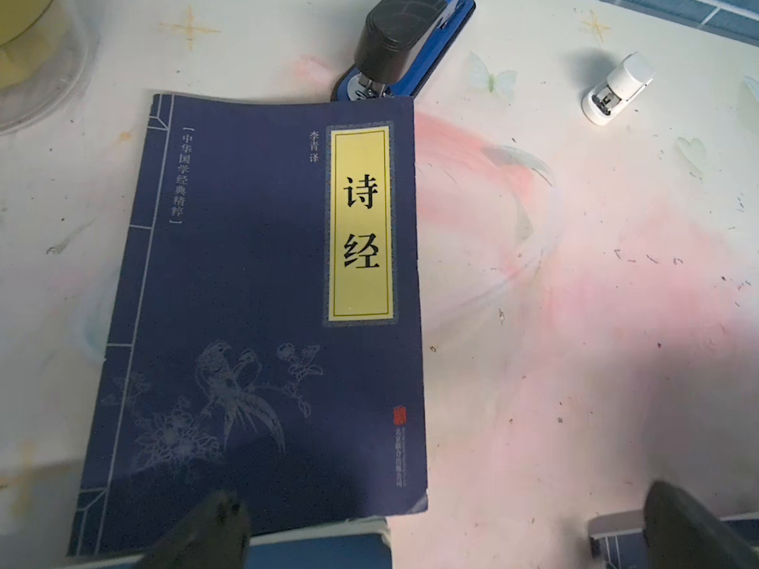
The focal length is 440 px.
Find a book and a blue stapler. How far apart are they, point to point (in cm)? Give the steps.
Book: at (259, 396), depth ≈ 18.6 cm
Blue stapler: at (416, 19), depth ≈ 23.1 cm
Offset in the image plane ≈ 18.1 cm
Depth offset = 23.1 - 18.6 = 4.5 cm
Total distance = √(offset in the image plane² + depth offset²) = √(18.1² + 4.5²) = 18.7 cm
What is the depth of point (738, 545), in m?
0.07
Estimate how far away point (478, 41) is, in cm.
32.6
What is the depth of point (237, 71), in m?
0.25
